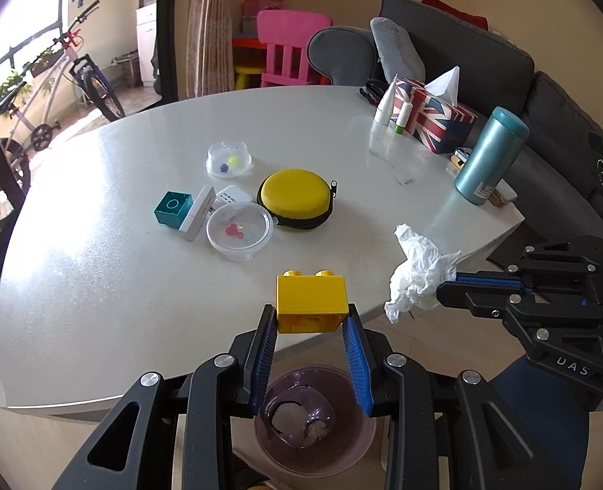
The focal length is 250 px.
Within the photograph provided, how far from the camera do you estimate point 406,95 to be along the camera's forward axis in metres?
0.413

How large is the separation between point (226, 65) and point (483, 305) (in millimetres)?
1535

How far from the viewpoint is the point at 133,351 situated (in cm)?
16.3

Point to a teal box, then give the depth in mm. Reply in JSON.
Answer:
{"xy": [173, 208], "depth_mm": 232}

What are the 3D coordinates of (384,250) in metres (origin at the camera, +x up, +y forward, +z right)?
(-0.005, 0.255, 0.087)

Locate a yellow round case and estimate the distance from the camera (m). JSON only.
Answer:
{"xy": [295, 197], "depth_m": 0.246}

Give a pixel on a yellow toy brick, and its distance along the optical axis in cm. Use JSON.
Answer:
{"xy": [310, 302], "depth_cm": 10.9}

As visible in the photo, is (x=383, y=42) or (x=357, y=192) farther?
(x=383, y=42)

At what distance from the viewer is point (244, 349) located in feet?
0.292

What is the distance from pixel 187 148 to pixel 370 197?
0.897 ft

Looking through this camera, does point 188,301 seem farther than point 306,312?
Yes

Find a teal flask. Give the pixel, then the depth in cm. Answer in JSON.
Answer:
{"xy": [491, 156], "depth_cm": 27.1}

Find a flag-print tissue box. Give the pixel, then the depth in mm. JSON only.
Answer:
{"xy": [434, 118], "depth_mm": 380}

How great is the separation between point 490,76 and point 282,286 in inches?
50.77

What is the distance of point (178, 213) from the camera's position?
225mm

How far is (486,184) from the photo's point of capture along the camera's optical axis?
302 mm

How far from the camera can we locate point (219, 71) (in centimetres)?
111.6

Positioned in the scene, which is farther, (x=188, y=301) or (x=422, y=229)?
(x=422, y=229)

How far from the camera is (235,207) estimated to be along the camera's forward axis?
0.237 meters

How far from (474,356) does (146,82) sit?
9.417 feet

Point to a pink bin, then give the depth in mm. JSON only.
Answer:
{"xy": [313, 425], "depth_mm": 474}

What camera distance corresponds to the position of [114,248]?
0.716 feet

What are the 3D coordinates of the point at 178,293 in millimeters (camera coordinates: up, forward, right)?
(-42, 202, -110)
